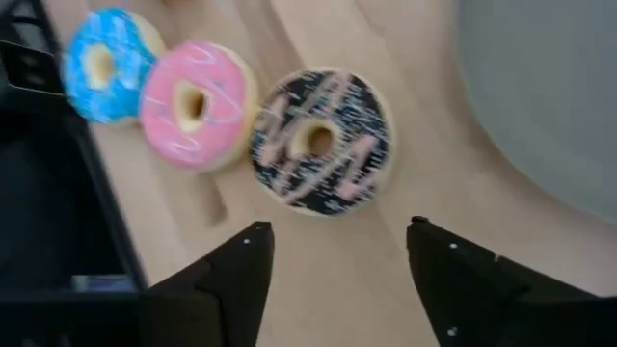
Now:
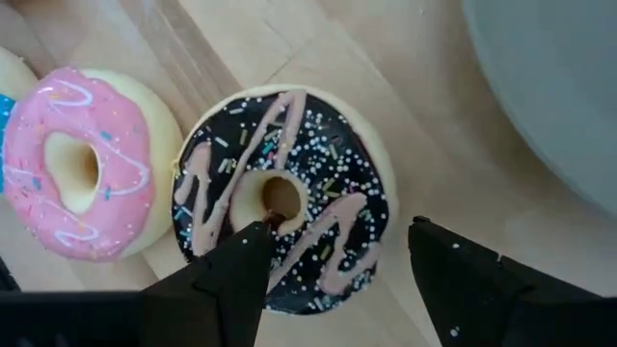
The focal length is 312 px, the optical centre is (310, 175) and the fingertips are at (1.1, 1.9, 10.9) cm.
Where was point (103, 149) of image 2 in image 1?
[214, 93]
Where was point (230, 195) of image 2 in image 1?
[293, 130]
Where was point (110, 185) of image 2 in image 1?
[214, 116]
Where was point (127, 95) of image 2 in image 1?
[235, 62]
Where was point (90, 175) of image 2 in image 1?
[195, 112]
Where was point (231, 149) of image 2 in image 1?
[298, 100]
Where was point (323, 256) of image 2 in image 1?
[343, 173]
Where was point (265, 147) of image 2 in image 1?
[321, 102]
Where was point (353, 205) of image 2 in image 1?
[368, 142]
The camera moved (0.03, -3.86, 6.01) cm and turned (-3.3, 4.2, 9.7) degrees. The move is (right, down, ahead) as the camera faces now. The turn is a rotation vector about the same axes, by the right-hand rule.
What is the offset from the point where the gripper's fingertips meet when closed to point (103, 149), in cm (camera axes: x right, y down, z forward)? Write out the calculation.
In image 1: (214, 93)
Lens distortion: small
Without the rotation = (214, 93) rotated by (3.3, -4.2, -9.7) degrees = (172, 91)
Disparity in x = 172 − 103 = 69 px
Pixels from centre = 172 − 310 = -138 px
Depth = (focal length × move right − pixels from centre × move ahead) ÷ disparity = (312 × 0.03 − (-138) × 6.01) ÷ 69 = (9.36 − (-829.38)) ÷ 69 = 838.74 ÷ 69 = 12.2 cm
Right of the camera = (x − centre x) × depth ÷ focal length = (103 − 310) × 12.2 ÷ 312 = -8.1 cm
Down from the camera = (y − centre y) × depth ÷ focal length = (149 − 175) × 12.2 ÷ 312 = -1.0 cm
From the fingertips = (right, down, depth) − fingertips = (-8.1, -1.0, 12.2) − (1.1, 1.9, 10.9) = (-9.2, -2.9, 1.3) cm
If I closed now, would that point be between the fingertips? no
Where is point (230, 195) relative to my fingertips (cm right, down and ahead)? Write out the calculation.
In image 1: (293, 130)
Lens distortion: small
Without the rotation = (293, 130) rotated by (3.3, -4.2, -9.7) degrees = (261, 117)
Disparity in y = 117 − 195 = -78 px
Pixels from centre = 117 − 175 = -58 px
Depth = (focal length × move down − pixels from centre × move ahead) ÷ disparity = (312 × (-3.86) − (-58) × 6.01) ÷ (-78) = (-1204.32 − (-348.58)) ÷ (-78) = -855.74 ÷ (-78) = 11.0 cm
Right of the camera = (x − centre x) × depth ÷ focal length = (230 − 310) × 11.0 ÷ 312 = -2.8 cm
Down from the camera = (y − centre y) × depth ÷ focal length = (195 − 175) × 11.0 ÷ 312 = 0.7 cm
From the fingertips = (right, down, depth) − fingertips = (-2.8, 0.7, 11.0) − (1.1, 1.9, 10.9) = (-3.9, -1.2, 0.1) cm
If I closed now, would that point be between the fingertips? maybe
